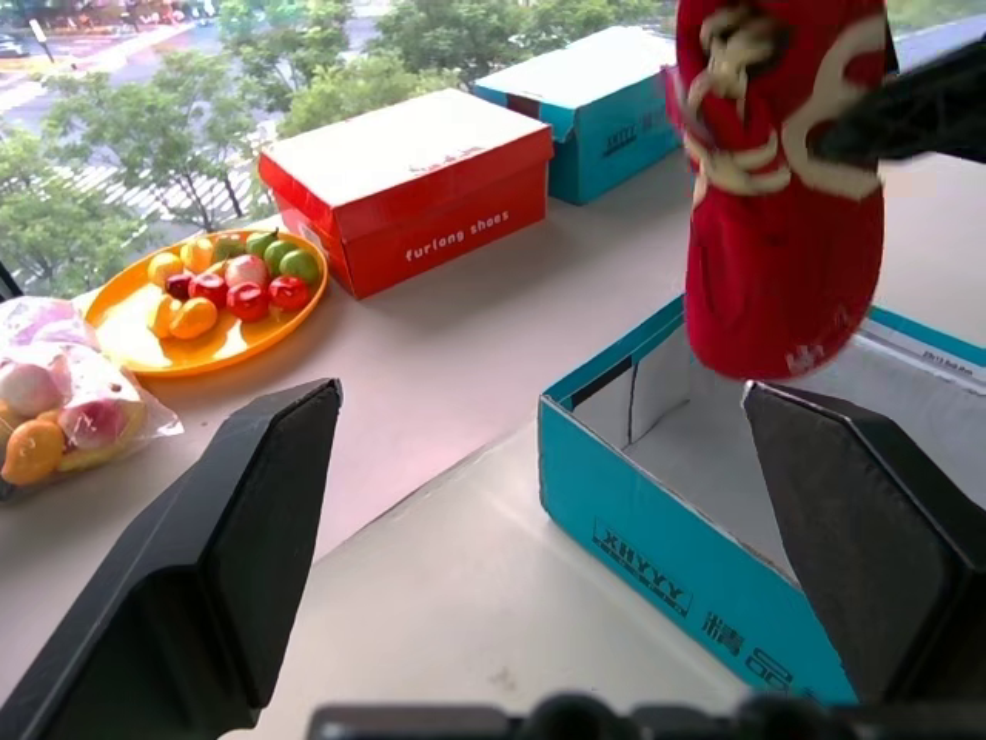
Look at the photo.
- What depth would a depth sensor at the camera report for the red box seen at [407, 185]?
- 44.5 cm
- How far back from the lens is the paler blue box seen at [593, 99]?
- 50.9 cm
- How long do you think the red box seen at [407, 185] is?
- 22.1 cm
